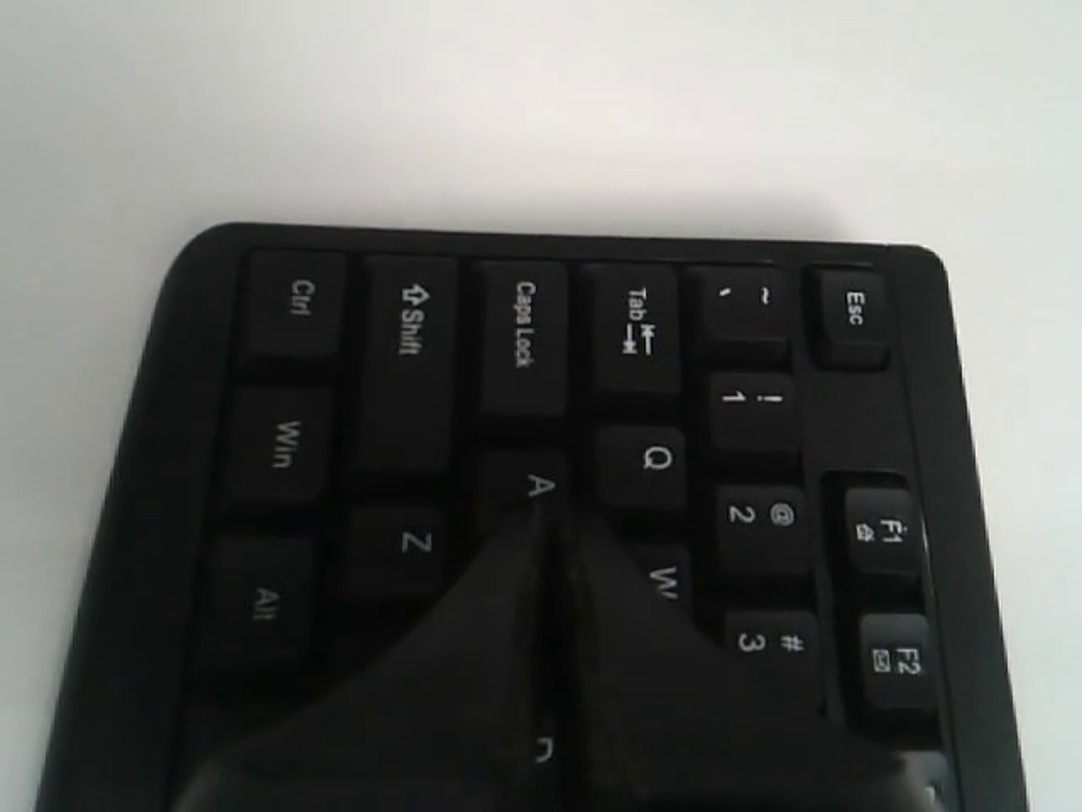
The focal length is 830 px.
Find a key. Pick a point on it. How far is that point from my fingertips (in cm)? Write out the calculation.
Where the fingertips would meet: pixel (551, 604), depth ~ 12.0 cm
Key: pixel (408, 367), depth ~ 13.5 cm
Forward = object depth - fingertip depth = 13.5 - 12.0 = 1.5 cm
Right of the fingertips ~ -2.3 cm
Down from the fingertips ~ -3.4 cm
Distance = sqrt(forward**2 + right**2 + down**2) = sqrt(1.5**2 + (-2.3)**2 + (-3.4)**2) = 4.4 cm
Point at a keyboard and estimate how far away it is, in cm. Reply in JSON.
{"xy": [355, 393], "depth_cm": 13.5}
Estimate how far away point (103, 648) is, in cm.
12.4
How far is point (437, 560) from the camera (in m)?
0.126
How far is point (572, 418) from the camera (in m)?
0.136
